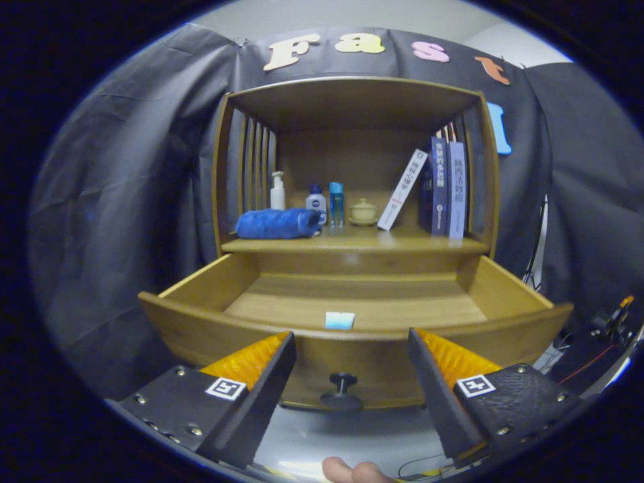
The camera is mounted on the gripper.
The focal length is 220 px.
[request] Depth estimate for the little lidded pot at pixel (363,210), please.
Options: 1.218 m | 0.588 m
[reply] 0.588 m
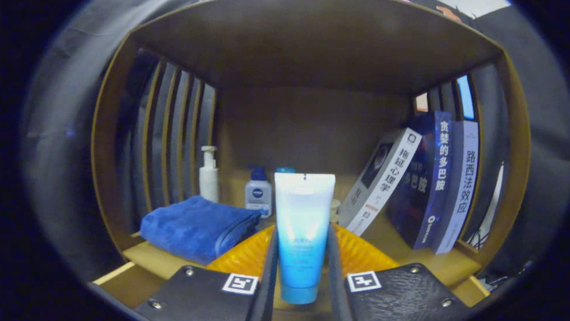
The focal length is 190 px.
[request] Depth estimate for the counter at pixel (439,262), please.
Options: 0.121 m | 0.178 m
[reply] 0.178 m
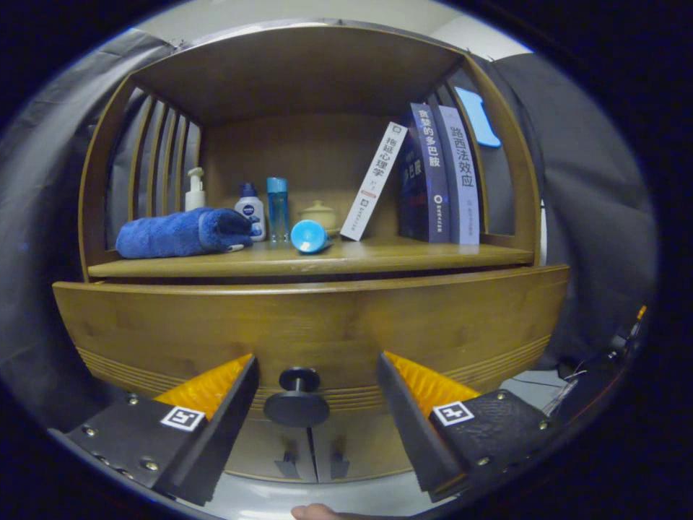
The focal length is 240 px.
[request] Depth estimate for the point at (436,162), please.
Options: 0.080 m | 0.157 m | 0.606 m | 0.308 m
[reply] 0.308 m
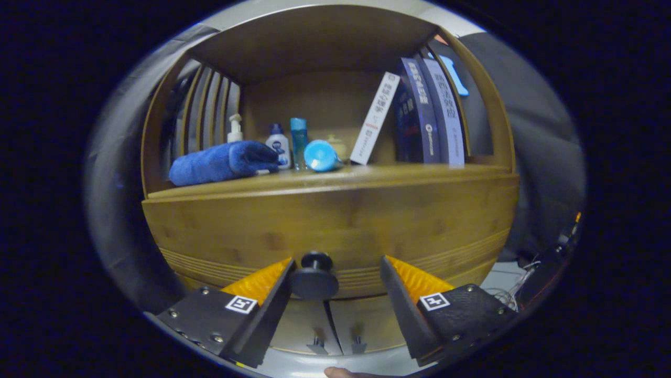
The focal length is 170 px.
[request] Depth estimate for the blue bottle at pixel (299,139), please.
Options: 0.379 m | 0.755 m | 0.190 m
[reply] 0.379 m
